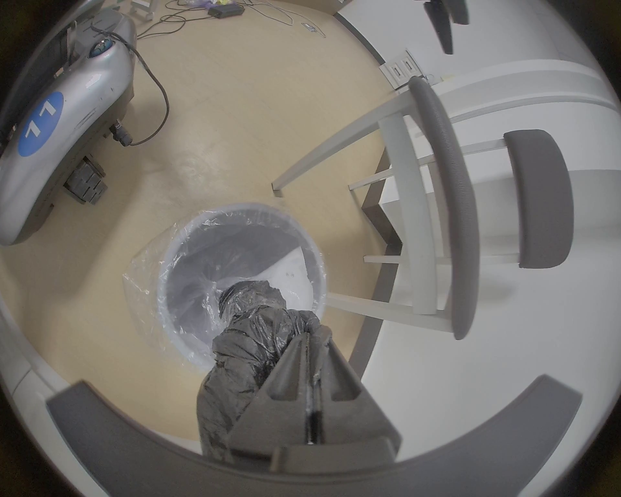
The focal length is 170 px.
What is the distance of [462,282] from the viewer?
16.2 cm

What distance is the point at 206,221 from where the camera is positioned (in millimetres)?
167

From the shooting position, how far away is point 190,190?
34.1 centimetres

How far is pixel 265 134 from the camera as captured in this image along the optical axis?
0.471 meters

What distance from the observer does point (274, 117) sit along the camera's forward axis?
1.618ft

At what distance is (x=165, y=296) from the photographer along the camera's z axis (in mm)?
139

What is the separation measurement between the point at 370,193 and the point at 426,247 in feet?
2.046

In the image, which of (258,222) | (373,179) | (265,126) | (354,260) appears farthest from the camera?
(354,260)

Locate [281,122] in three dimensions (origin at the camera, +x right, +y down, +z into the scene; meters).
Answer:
(-0.105, -0.457, 0.510)

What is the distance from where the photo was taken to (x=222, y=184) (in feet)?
1.286

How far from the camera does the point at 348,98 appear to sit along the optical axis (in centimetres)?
81.6

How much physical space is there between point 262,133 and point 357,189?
47.6 centimetres

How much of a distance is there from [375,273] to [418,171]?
0.679 m

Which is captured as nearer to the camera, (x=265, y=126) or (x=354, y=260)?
(x=265, y=126)

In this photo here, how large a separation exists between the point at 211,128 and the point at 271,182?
24.2 centimetres

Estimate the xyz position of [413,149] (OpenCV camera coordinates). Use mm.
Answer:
(137, -131, 180)

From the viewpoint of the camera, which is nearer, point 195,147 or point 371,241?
point 195,147

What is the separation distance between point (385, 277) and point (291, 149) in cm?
69.7

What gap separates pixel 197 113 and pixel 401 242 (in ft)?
3.270

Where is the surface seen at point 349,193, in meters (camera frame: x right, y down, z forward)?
(0.170, -0.245, 0.703)

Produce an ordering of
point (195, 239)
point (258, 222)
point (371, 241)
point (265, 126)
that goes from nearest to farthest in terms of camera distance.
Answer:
1. point (195, 239)
2. point (258, 222)
3. point (265, 126)
4. point (371, 241)

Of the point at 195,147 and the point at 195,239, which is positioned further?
the point at 195,147

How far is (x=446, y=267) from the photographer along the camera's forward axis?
23.09 inches
